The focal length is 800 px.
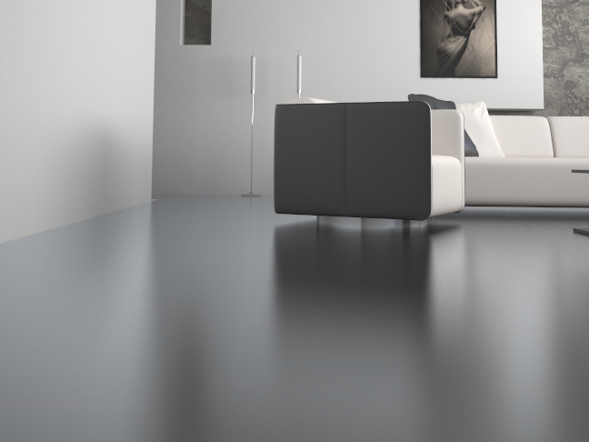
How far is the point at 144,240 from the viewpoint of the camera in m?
3.42

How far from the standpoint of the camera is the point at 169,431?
3.52 feet

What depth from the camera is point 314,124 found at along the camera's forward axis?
438 cm

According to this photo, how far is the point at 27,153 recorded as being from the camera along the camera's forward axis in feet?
11.4

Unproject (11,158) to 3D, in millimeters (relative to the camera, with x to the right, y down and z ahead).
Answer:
(-1176, -253, 3278)

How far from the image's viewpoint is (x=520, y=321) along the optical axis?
185cm

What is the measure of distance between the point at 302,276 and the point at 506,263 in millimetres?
817

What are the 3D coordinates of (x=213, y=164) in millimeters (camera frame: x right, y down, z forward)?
(-802, -557, 7893)

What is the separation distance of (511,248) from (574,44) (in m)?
5.43

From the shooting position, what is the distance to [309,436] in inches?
42.2

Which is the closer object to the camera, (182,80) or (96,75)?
(96,75)

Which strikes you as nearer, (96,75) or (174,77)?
(96,75)

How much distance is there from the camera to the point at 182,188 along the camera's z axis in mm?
7913

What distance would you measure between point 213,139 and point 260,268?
17.7 feet

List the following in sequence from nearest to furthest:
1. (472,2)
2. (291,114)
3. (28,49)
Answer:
(28,49) < (291,114) < (472,2)

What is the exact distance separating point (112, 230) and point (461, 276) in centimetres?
192

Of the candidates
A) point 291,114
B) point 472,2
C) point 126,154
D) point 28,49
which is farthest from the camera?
point 472,2

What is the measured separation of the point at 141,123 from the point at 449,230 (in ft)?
9.06

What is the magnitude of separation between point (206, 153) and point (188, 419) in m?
6.86

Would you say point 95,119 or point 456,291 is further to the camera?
point 95,119

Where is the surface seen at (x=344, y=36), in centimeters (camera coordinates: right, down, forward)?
(50, -181, 779)

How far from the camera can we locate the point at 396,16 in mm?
7775

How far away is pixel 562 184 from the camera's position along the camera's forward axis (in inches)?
215
